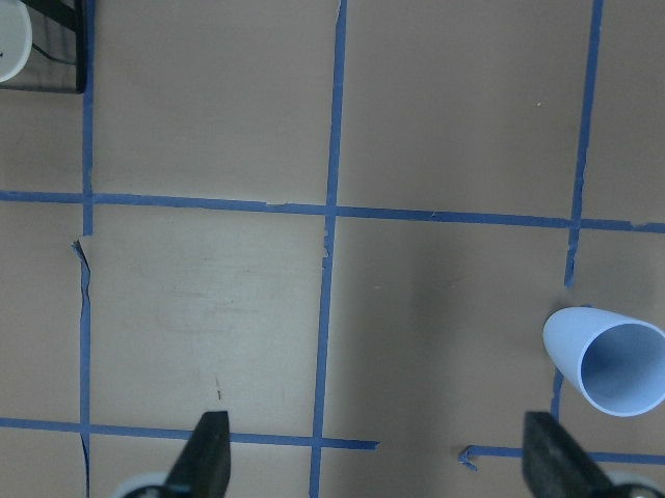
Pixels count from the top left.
On which side, left or right, of the fingers is the cup at (608, 353)? right
Given the gripper's current pointing direction, how far ahead of the fingertips is the cup at (608, 353)? Give it in mm. Number only. 295
